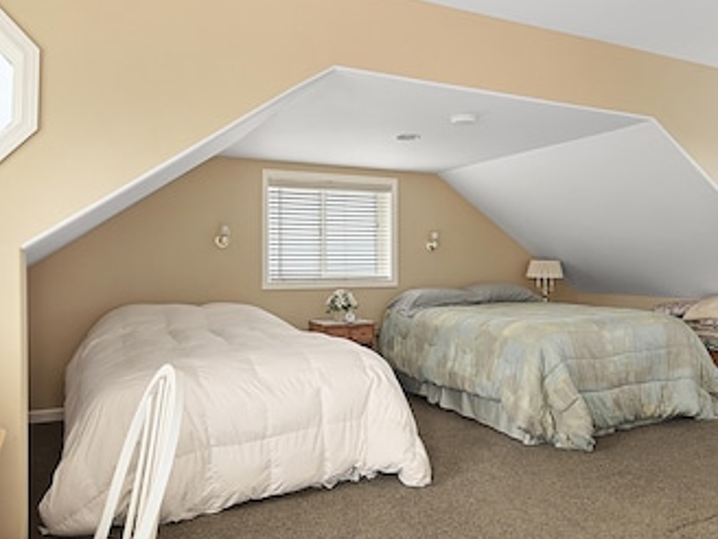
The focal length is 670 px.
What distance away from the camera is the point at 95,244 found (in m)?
5.24

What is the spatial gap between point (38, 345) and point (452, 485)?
3.24 metres

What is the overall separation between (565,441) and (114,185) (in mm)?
2836

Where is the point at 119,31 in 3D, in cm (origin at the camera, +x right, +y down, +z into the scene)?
(-94, -95, 282)

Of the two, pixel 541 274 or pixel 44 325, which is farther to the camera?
pixel 541 274

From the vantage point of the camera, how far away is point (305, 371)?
11.3 feet

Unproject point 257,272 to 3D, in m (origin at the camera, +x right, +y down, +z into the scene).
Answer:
(-0.83, 0.03, 5.83)

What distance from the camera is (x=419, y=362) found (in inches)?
211

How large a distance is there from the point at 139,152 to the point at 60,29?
52 centimetres

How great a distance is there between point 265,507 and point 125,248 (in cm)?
280

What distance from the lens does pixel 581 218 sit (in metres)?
5.71

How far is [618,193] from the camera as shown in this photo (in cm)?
504

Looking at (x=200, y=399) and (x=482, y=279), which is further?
(x=482, y=279)

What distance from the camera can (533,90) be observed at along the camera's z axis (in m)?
3.64

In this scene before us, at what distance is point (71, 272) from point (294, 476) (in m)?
2.74

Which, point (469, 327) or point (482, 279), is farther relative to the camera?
point (482, 279)

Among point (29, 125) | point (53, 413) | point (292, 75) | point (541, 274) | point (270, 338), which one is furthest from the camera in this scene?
point (541, 274)

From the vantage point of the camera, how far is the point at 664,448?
392cm

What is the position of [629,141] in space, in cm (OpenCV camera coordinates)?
(183, -86, 435)

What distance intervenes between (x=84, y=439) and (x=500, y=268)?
189 inches

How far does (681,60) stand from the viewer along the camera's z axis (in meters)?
4.03

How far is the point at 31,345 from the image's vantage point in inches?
199

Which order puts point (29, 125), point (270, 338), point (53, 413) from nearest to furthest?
point (29, 125), point (270, 338), point (53, 413)
